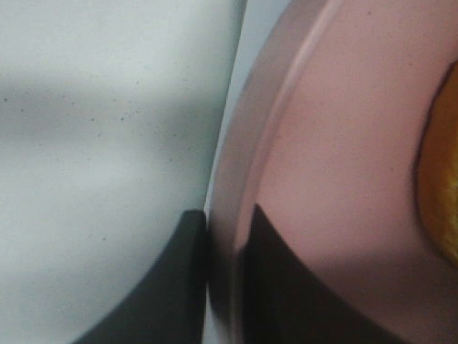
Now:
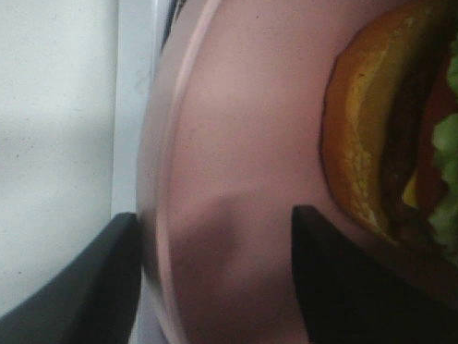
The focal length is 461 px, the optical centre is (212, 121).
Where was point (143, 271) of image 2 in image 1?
on the gripper
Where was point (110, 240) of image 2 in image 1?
on the gripper
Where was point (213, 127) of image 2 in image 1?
[324, 134]
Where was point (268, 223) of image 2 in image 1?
[355, 242]
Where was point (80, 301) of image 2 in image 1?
on the gripper
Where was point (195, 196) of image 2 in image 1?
[294, 204]
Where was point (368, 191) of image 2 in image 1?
out of view
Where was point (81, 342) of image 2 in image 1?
on the gripper
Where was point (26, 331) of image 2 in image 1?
on the gripper
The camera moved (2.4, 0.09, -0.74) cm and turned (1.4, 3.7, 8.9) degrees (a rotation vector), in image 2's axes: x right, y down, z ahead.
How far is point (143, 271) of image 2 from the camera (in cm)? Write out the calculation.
Same point in image 1: it moves with the camera, so can't triangulate
Depth by eye ≈ 11.5 cm
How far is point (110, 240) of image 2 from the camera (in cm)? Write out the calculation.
Same point in image 1: it moves with the camera, so can't triangulate
Depth by eye ≈ 9.5 cm
